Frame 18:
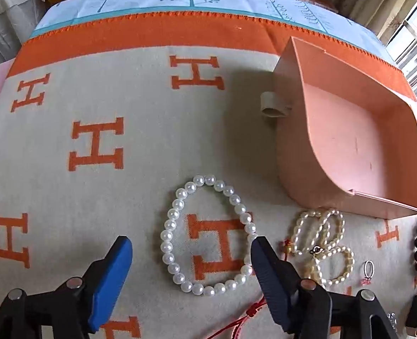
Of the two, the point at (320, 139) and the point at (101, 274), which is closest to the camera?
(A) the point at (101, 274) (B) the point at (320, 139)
A
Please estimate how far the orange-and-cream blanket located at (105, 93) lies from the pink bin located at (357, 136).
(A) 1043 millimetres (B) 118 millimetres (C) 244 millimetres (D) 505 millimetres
C
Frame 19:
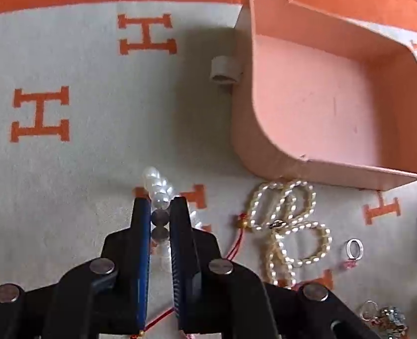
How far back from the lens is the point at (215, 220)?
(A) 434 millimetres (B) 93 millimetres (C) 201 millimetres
C
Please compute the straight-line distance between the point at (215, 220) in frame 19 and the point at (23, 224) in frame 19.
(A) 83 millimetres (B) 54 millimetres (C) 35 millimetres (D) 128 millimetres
D
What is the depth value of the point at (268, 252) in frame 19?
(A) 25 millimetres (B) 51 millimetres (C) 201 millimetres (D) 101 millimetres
C
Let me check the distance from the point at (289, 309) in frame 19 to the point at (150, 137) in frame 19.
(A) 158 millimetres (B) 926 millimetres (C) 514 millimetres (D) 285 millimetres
A
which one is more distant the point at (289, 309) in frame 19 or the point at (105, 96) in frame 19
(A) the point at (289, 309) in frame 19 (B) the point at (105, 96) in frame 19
B
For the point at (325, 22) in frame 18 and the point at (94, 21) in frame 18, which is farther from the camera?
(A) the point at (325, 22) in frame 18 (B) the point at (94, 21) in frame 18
A
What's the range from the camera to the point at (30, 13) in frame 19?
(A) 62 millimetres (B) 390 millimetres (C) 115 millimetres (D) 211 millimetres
D
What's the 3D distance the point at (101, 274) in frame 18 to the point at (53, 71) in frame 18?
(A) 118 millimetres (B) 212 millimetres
B
